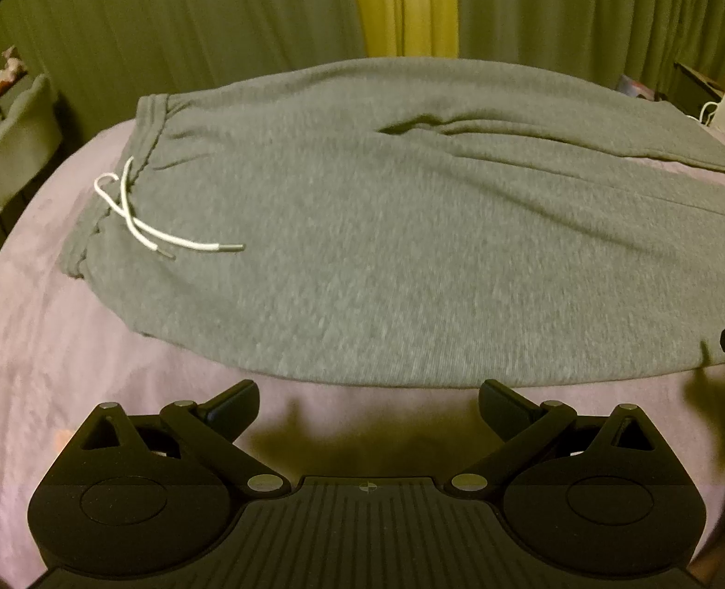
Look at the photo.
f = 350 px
Where in the image do you see the mauve bed sheet, and how far from the camera (in inches)? (Use 'not visible' if it's out of view.)
(65,354), 8 inches

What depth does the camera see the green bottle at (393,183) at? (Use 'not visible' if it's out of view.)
not visible

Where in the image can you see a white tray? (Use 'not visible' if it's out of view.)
not visible

What's the camera depth reading for the white drawstring? (Use 'not visible' if it's out of view.)
11 inches

distance camera the point at (512,312)
9 inches

